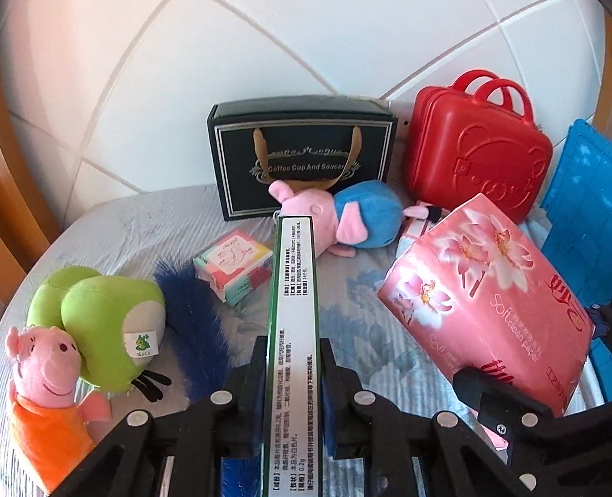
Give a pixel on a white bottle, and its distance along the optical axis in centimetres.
White bottle not visible
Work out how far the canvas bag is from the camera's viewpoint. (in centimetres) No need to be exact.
Not in this picture
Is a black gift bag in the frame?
Yes
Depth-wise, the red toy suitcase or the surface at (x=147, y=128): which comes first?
red toy suitcase
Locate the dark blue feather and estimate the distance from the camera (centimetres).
(x=197, y=331), 29 centimeters
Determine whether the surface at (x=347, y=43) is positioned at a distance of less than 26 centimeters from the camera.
No
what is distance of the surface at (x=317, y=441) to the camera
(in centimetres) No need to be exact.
7
